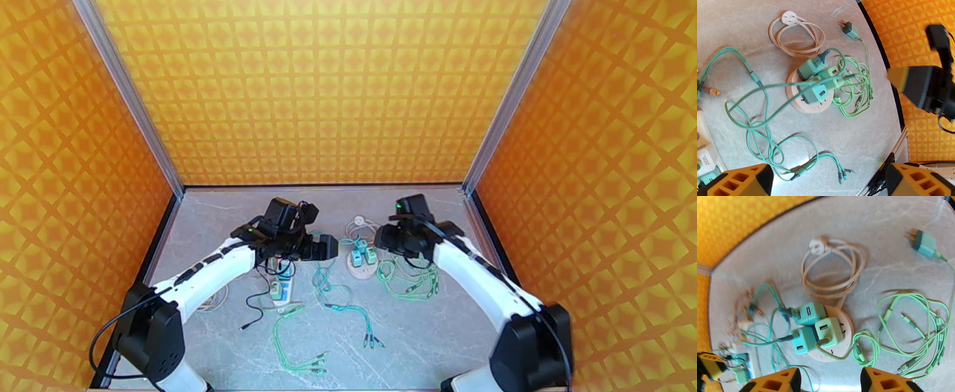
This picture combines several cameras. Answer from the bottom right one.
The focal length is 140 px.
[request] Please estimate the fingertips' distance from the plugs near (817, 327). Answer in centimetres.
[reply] 10.2 centimetres
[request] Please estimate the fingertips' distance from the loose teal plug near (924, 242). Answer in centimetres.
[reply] 25.4 centimetres
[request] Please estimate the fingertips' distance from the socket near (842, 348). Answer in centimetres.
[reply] 13.3 centimetres
